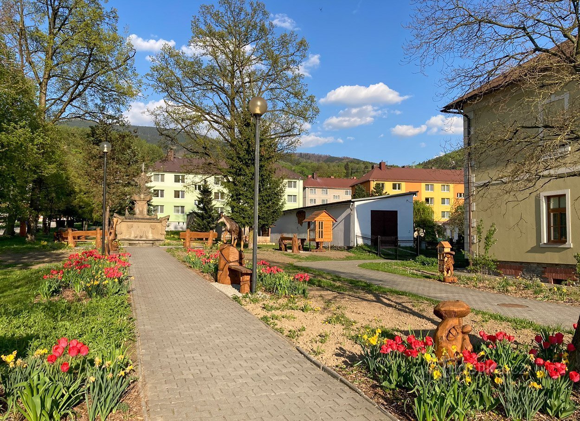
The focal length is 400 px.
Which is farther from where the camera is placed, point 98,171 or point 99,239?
point 98,171

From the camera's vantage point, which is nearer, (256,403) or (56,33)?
(256,403)

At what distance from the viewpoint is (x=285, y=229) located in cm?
3734

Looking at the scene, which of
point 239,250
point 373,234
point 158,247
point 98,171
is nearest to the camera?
point 239,250

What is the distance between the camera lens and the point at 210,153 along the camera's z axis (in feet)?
91.4

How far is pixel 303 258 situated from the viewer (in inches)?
848

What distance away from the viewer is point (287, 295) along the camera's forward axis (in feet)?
29.8

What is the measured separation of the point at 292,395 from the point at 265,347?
1.57 meters

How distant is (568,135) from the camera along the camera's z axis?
5.40m

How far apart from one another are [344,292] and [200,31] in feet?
73.7

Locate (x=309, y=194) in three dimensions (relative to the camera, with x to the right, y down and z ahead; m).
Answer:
(3.72, -3.00, 76.38)

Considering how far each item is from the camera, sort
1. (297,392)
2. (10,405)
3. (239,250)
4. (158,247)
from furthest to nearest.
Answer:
(158,247) > (239,250) > (297,392) > (10,405)

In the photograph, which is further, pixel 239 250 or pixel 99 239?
pixel 99 239

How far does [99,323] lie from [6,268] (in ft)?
29.4

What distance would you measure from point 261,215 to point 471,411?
22.6m

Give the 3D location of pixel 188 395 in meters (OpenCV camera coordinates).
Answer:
(-1.00, 1.82, 3.89)

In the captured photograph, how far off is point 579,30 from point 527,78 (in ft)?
2.58

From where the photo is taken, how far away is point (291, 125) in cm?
2831

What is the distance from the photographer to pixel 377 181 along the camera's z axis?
2685 inches

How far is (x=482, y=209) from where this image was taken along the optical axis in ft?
52.7

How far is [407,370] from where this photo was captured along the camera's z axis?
3.95 metres

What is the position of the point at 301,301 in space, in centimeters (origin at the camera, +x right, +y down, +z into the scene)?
(26, 198, 861)

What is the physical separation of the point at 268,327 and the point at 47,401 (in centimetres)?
378
